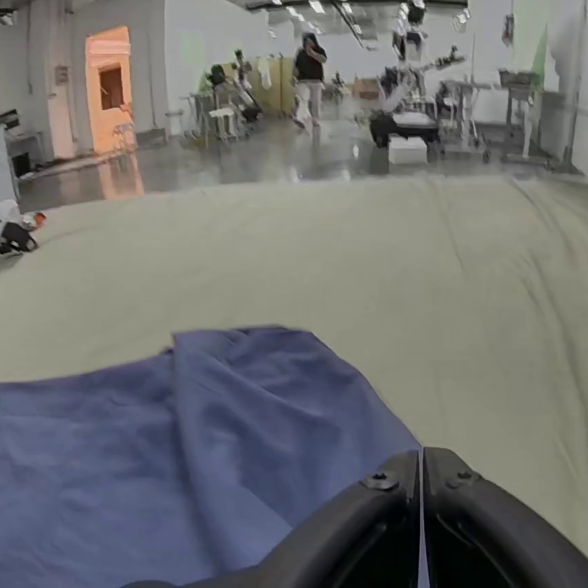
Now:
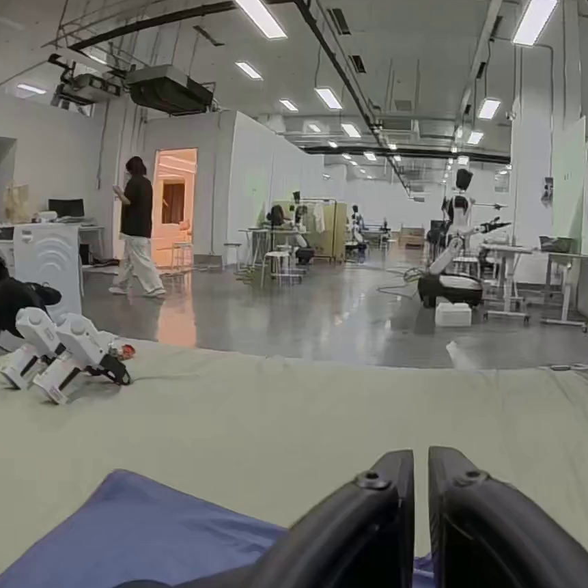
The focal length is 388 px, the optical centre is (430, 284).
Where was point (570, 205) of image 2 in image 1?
[532, 40]
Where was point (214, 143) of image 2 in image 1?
[145, 17]
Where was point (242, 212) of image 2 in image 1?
[181, 79]
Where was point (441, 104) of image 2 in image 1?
out of view
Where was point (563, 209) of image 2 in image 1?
[524, 45]
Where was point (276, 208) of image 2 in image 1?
[217, 69]
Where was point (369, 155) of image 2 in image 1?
[315, 6]
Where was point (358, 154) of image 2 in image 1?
[304, 6]
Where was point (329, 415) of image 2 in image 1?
[238, 229]
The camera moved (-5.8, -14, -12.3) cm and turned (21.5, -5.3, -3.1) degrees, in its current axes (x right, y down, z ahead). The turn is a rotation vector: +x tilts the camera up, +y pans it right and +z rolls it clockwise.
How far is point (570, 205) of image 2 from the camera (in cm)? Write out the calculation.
In image 1: (532, 40)
Lens distortion: too large to triangulate
Depth by eye ≈ 385.0 cm
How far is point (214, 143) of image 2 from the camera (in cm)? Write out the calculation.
In image 1: (145, 17)
Lens distortion: too large to triangulate
Depth by eye ≈ 623.1 cm
